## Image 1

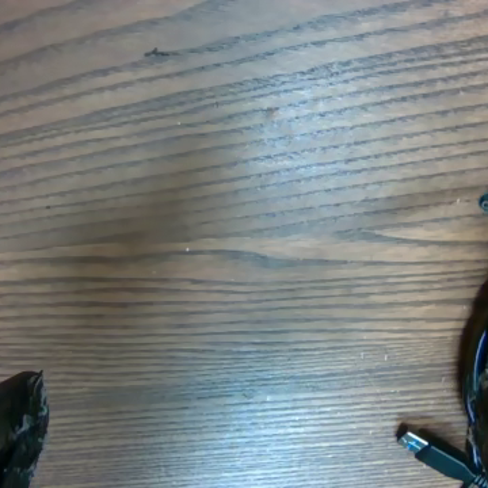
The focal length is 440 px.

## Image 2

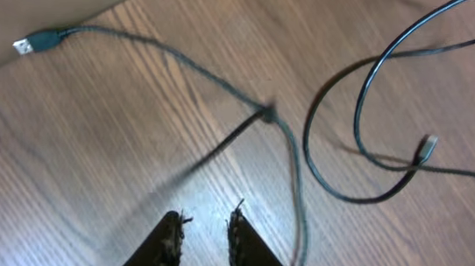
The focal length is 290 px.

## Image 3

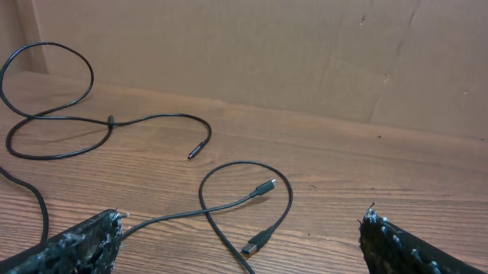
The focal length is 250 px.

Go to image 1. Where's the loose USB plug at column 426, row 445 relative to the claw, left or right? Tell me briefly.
My answer: right.
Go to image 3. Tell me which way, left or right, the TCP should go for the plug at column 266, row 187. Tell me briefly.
right
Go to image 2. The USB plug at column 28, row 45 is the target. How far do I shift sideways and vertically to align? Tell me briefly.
Correction is 0.171 m to the left and 0.024 m up.
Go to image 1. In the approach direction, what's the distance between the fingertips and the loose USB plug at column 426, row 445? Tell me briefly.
Estimated 0.096 m.
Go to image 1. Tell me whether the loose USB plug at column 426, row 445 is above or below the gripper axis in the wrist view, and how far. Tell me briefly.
Offset is 0.131 m down.
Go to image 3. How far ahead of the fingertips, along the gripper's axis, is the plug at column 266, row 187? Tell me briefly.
Approximately 0.207 m.
